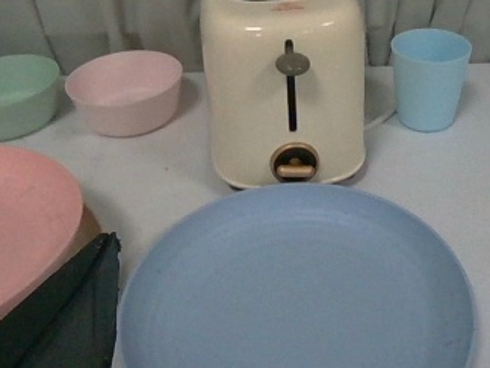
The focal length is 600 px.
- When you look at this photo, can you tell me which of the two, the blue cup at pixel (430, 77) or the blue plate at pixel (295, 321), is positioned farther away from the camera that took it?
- I'd go with the blue cup.
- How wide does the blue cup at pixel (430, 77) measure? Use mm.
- Close to 69 mm.
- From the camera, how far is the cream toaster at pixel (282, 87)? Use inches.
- Its depth is about 17.8 in.
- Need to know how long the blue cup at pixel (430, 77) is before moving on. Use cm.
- It measures roughly 10.9 cm.
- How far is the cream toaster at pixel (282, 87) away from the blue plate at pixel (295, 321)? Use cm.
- Roughly 16.6 cm.
